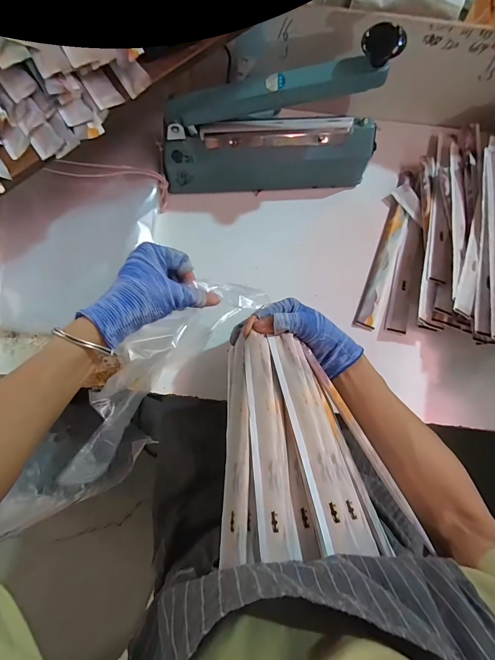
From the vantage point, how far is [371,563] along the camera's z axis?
0.230m

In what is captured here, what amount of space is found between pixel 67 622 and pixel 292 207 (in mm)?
1128

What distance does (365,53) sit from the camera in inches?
13.57

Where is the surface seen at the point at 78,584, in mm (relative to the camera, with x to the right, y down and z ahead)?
(-442, 665, 806)

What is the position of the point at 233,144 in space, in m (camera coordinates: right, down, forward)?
(-0.021, -0.265, 0.442)

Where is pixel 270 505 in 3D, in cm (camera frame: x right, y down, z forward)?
(2.1, 15.8, 27.8)

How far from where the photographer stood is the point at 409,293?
0.473m

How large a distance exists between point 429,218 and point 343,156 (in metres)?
0.166

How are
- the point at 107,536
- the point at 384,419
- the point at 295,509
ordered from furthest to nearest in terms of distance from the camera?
the point at 107,536 → the point at 384,419 → the point at 295,509

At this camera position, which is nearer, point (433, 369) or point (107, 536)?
point (433, 369)

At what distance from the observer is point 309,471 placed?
29.0 cm

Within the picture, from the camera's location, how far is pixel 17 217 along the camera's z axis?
17.60 inches

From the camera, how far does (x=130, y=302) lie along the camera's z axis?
0.911 ft

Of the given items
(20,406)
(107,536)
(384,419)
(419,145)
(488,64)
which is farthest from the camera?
(107,536)

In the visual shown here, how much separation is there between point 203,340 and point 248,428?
0.189 meters

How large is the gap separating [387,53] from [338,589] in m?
0.497

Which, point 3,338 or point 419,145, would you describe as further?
point 419,145

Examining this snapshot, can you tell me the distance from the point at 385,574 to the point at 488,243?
1.426 feet

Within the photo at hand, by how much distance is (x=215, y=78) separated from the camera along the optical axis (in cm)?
50.8

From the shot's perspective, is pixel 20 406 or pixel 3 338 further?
pixel 3 338

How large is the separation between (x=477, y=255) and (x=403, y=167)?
199 millimetres

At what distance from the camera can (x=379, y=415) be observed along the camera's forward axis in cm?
33.3

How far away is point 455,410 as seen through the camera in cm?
45.5
